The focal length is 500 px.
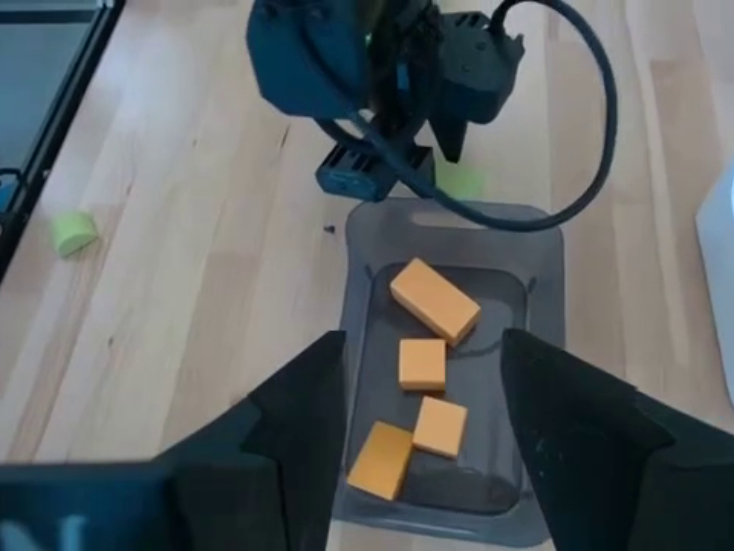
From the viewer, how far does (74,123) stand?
20.40 inches

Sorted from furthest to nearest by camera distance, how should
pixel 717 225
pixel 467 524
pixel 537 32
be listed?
pixel 537 32 > pixel 717 225 > pixel 467 524

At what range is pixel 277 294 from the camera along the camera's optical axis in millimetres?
401

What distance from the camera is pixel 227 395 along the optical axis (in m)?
0.371

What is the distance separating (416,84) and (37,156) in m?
0.423

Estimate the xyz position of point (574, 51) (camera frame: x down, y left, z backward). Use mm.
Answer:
(-215, -199, -467)

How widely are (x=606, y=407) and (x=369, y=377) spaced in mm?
294

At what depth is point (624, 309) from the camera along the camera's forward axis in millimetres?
359

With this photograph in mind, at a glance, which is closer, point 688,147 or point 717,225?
point 717,225

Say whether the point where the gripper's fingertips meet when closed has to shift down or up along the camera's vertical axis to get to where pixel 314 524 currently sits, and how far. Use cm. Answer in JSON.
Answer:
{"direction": "down", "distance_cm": 2.0}

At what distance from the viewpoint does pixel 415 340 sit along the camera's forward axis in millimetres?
330

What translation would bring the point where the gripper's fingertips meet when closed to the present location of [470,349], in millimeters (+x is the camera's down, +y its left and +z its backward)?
(35, -61, -251)

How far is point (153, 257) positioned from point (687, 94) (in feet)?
1.617

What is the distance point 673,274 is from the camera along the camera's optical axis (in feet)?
1.199

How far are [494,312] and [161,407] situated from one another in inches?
10.20

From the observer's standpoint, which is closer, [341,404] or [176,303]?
[341,404]

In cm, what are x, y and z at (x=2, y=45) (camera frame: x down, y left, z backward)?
(-87.4, 138.3, -191.5)

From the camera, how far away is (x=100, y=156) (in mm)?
493

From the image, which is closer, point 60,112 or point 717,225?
point 717,225

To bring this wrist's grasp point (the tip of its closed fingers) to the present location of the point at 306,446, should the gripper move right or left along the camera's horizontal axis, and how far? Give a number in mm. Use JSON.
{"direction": "left", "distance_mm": 23}

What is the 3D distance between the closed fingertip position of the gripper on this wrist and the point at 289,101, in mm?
168

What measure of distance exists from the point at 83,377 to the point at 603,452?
417 mm

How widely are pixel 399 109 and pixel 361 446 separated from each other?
0.719 feet

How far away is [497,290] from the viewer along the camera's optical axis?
0.376 metres

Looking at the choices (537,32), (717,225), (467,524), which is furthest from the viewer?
(537,32)

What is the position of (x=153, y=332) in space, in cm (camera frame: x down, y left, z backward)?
(4.6, 17.0, -40.2)

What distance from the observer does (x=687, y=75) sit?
438 millimetres
